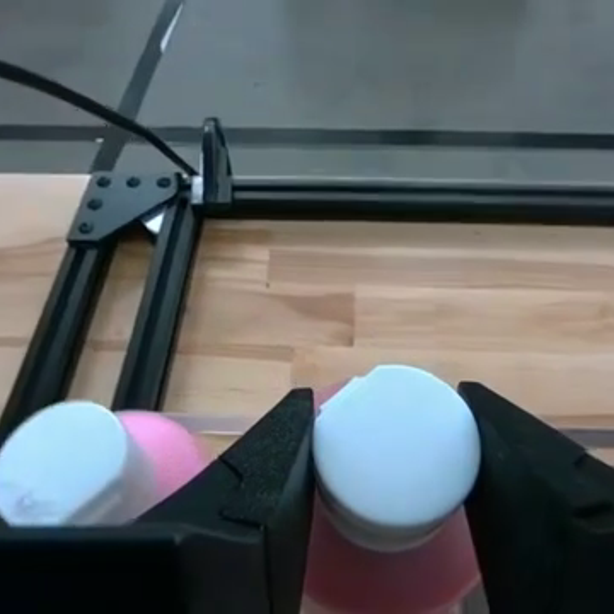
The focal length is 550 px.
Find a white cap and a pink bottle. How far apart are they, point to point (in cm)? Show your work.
White cap: at (394, 432), depth ~ 8.7 cm
Pink bottle: at (394, 565), depth ~ 10.0 cm
Offset across the image ~ 2.7 cm
Depth offset = 10.0 - 8.7 = 1.3 cm
Straight-line distance = sqrt(offset across the image**2 + depth offset**2) = sqrt(2.7**2 + 1.3**2) = 3.0 cm
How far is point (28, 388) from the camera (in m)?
0.293
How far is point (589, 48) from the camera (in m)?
2.099
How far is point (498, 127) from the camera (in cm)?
184.5
